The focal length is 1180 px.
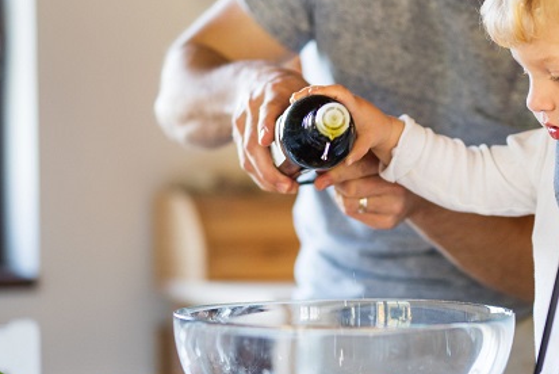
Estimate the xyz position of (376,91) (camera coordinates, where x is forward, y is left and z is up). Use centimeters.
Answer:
(162, -13, 13)

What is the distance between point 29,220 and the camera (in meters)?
2.96

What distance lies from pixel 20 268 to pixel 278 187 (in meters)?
1.89

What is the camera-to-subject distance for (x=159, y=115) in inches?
70.9

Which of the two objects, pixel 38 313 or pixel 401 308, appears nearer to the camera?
pixel 401 308

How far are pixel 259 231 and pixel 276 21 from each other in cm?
122

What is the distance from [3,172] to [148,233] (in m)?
0.42

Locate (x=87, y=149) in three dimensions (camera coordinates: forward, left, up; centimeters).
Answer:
(296, 47, 9)

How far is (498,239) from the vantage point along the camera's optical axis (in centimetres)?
148

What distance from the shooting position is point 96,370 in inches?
118

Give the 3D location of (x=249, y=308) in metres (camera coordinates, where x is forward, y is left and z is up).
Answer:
(1.12, 0.03, -0.11)

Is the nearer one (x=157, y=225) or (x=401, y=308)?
(x=401, y=308)

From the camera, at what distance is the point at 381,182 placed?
4.30 ft

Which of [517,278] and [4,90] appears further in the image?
[4,90]

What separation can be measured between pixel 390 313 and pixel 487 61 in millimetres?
580

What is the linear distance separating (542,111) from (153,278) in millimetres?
2057

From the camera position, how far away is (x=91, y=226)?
2972mm

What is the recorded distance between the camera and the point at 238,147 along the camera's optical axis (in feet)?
4.40

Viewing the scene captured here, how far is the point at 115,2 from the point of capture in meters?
2.96

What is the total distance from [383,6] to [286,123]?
48 cm

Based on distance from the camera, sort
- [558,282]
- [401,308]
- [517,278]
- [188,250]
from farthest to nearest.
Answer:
[188,250] → [517,278] → [401,308] → [558,282]

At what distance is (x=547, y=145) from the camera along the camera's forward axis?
120cm

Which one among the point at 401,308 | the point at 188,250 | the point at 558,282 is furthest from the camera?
the point at 188,250
